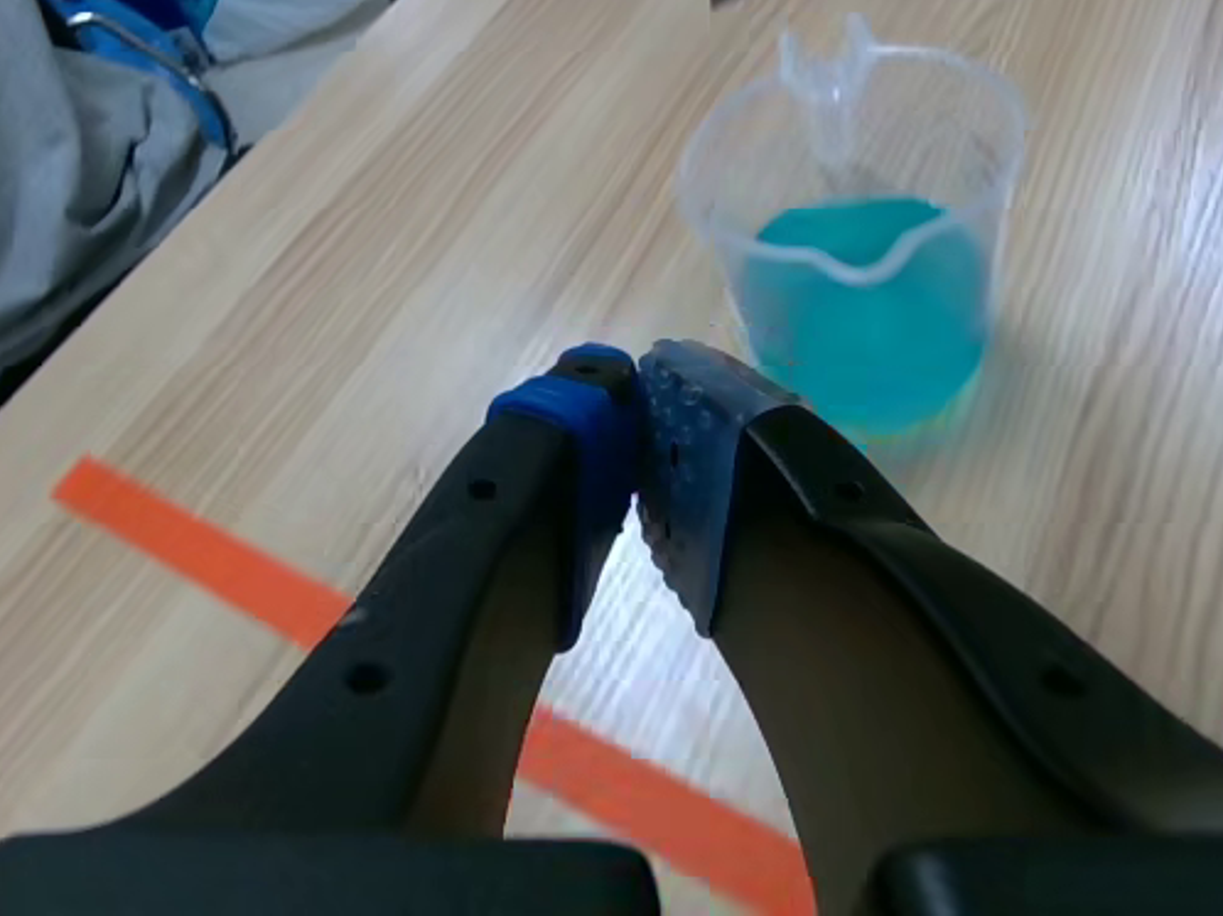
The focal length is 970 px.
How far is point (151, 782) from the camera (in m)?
0.294
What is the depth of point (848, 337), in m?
0.273
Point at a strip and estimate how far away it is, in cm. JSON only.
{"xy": [745, 860], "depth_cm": 24.1}
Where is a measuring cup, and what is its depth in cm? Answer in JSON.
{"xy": [843, 185], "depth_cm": 32.5}
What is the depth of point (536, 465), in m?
0.096
